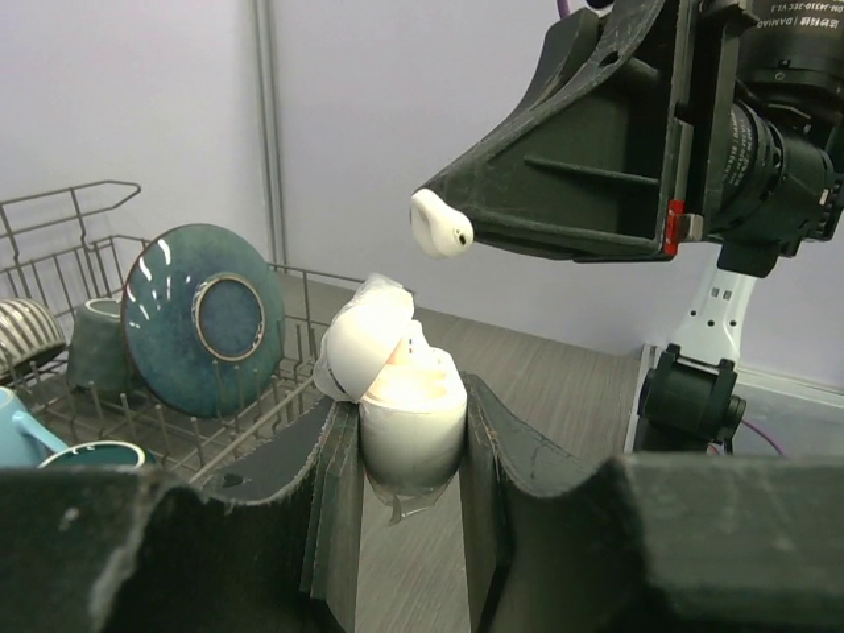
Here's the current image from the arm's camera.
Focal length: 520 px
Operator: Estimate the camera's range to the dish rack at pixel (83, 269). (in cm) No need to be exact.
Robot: 69 cm.
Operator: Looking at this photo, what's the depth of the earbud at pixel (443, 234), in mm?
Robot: 148 mm.
